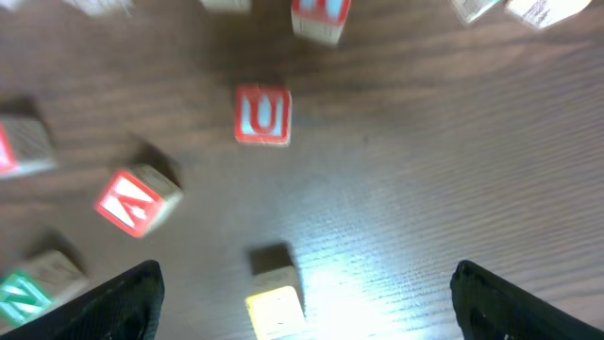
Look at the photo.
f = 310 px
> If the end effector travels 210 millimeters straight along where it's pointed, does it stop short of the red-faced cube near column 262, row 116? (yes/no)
No.
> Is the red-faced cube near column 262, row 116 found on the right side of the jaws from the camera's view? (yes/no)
No.
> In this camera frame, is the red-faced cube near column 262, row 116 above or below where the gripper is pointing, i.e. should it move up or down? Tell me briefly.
Up, toward the red-faced cube near column 262, row 116.
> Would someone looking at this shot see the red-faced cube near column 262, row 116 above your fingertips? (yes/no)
Yes.
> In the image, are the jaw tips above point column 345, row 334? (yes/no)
Yes.
